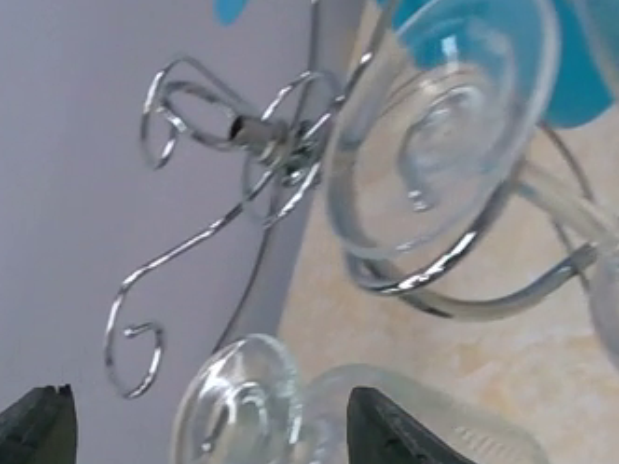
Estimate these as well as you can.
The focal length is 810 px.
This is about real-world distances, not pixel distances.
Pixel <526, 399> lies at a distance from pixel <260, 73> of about 53.7cm.
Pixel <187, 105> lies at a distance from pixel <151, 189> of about 10.6cm.
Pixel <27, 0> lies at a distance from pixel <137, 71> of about 13.7cm.
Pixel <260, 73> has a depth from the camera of 97.0cm.
